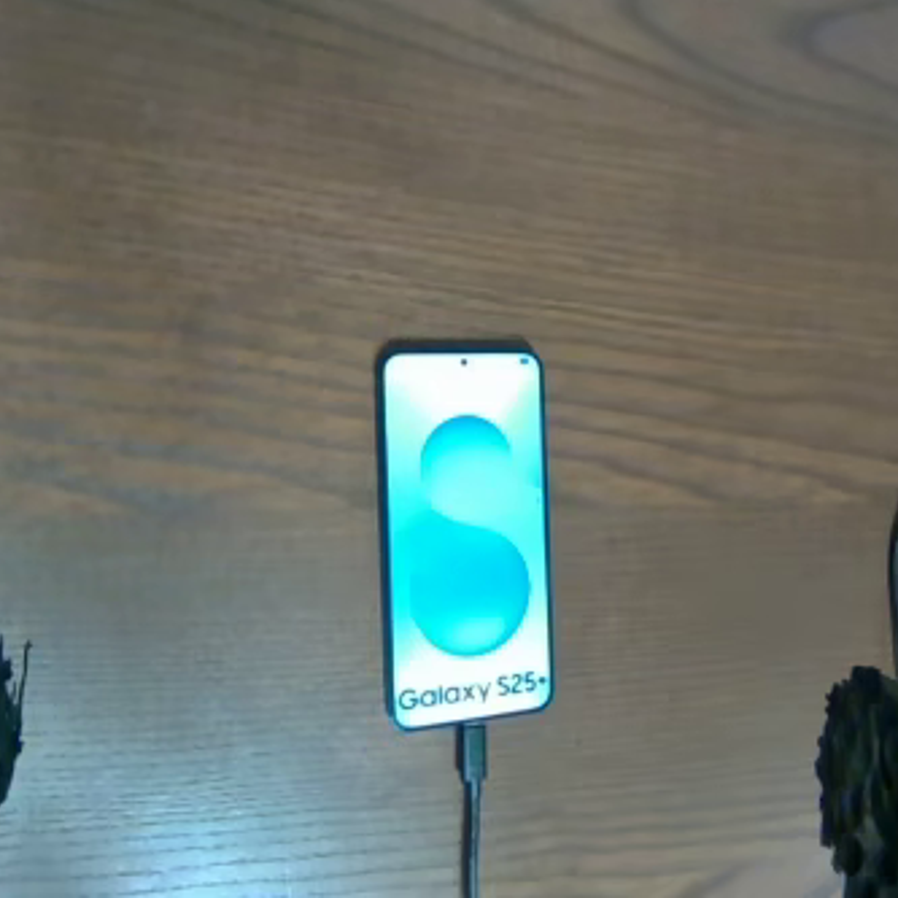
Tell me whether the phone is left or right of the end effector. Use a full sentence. To grasp the phone, the jaws have to slide right.
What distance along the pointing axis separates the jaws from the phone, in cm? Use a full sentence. The remaining forward travel before the fingers are even with the phone is 23.0 centimeters.
